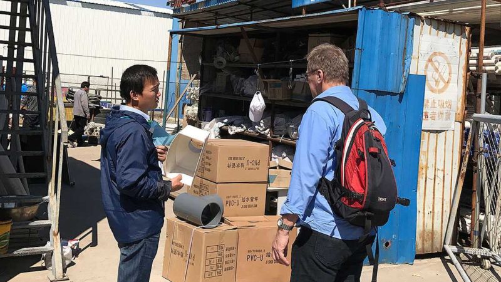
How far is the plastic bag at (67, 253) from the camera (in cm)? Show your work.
Opposite edges: (42, 254), (77, 254)
Real size ~ 34.3 cm
Size in the image = 77 - 42 = 35 px
Focal length ~ 480 px
Depth = focal length * real size / size in the image = 480 * 34.3 / 35 = 470.4 cm
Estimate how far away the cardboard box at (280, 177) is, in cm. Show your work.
Opposite edges: (268, 178), (290, 178)
Real size ~ 30.4 cm
Size in the image = 290 - 268 = 22 px
Depth = focal length * real size / size in the image = 480 * 30.4 / 22 = 663.3 cm
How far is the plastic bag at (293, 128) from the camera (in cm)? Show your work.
Opposite edges: (299, 114), (294, 140)
Real size ~ 39.8 cm
Size in the image = sqrt((299 - 294)**2 + (140 - 114)**2) = 26 px
Depth = focal length * real size / size in the image = 480 * 39.8 / 26 = 734.8 cm
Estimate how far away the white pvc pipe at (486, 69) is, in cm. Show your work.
Opposite edges: (469, 69), (499, 69)
Real size ~ 36.0 cm
Size in the image = 499 - 469 = 30 px
Depth = focal length * real size / size in the image = 480 * 36.0 / 30 = 576.0 cm
